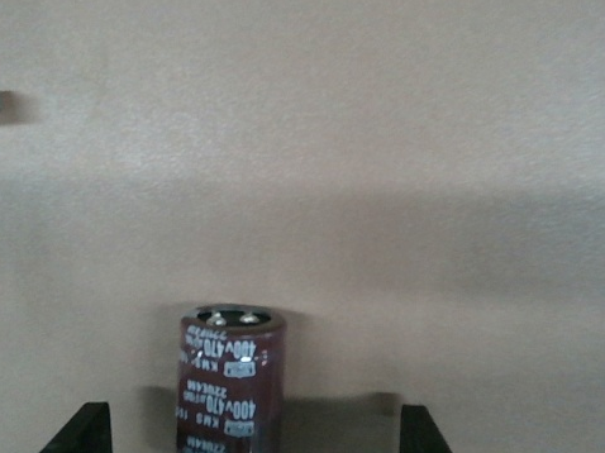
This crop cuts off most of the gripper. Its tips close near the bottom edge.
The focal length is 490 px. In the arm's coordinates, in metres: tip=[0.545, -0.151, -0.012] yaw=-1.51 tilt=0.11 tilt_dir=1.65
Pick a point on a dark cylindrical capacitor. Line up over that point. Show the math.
Dark cylindrical capacitor: at (233, 344)
Spot straight below the gripper: (255, 431)
Error right in the image ~ 0.001 m
Error up in the image ~ 0.040 m
Image right, in the arm's axes = (cos(yaw), sin(yaw)) = (cos(-1.51), sin(-1.51)) = (0.061, -0.998)
Image up, in the arm's axes = (-sin(yaw), cos(yaw)) = (0.998, 0.061)
Move = error right * image right + error up * image up = 0.001 * (0.061, -0.998) + 0.040 * (0.998, 0.061) = (0.040, 0.001) m
Target = tip + move = (0.545, -0.151) + (0.040, 0.001) = (0.585, -0.150) m
Length of the move = sqrt(0.040**2 + 0.001**2) = 0.040 m
Lined up before the move (within 0.02 m)? 0.040 >= 0.02, so no
